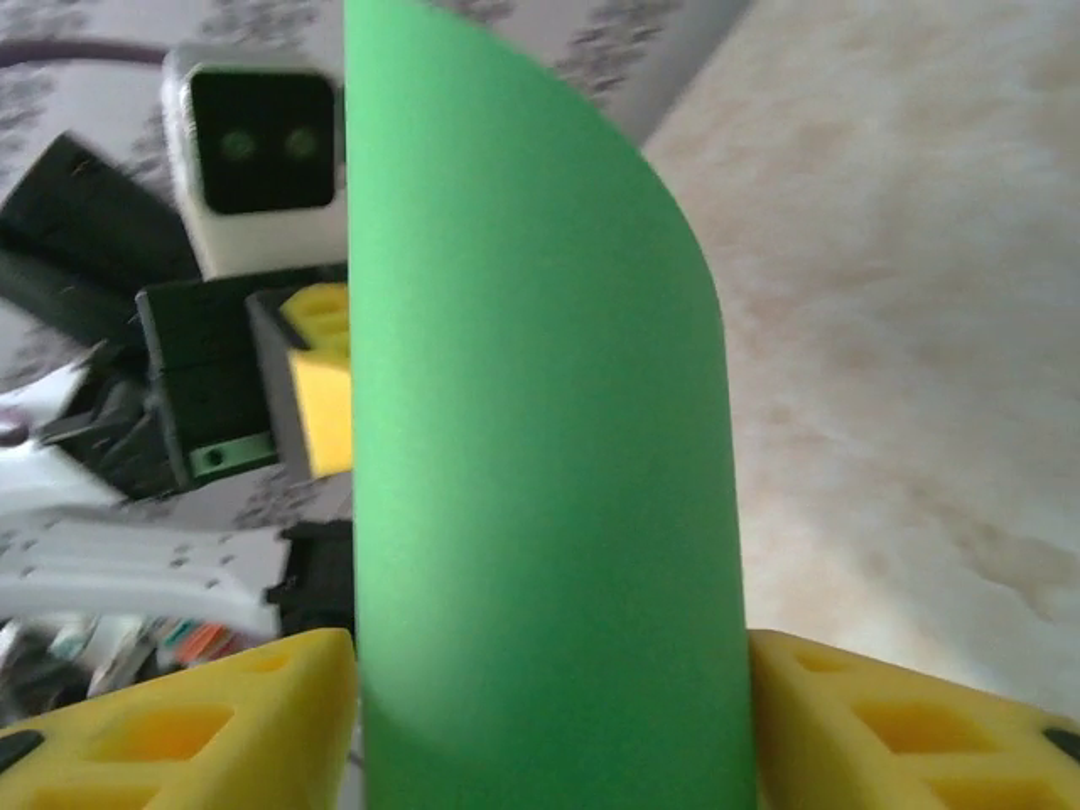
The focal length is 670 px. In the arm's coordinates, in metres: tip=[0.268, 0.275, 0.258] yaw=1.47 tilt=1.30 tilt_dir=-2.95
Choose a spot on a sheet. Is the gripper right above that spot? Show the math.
Sheet: pixel (540, 473)
Where the gripper would land: (544, 663)
Gap right in the picture ≈ 0.023 m
Gap up in the picture ≈ 0.009 m
Picture right, in the arm's axes = (cos(yaw), sin(yaw)) = (cos(1.47), sin(1.47)) = (0.101, 0.995)
Picture up, in the arm's axes = (-sin(yaw), cos(yaw)) = (-0.995, 0.101)
Move = gap right · picture right + gap up · picture up = 0.023 · (0.101, 0.995) + 0.009 · (-0.995, 0.101) = (-0.007, 0.024) m
New position = tip + move = (0.268, 0.275) + (-0.007, 0.024) = (0.261, 0.299) m
Distance to move = √((-0.007)² + 0.024²) = 0.025 m
Lined up (within 0.02 m)? 0.025 ≥ 0.02, so no
